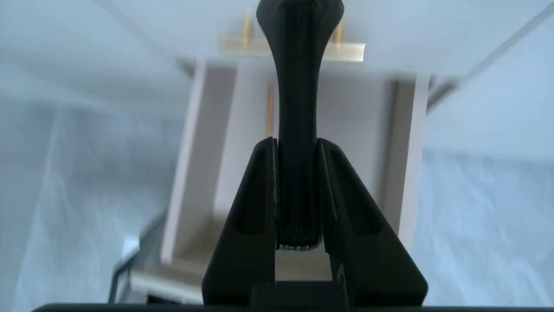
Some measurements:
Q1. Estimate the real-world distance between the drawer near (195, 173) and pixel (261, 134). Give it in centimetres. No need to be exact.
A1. 16 centimetres

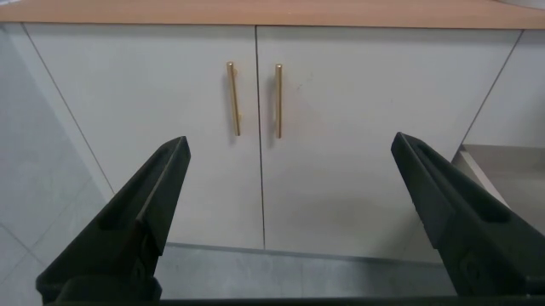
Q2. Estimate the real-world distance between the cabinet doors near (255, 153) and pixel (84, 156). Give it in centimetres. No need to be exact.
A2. 41 centimetres

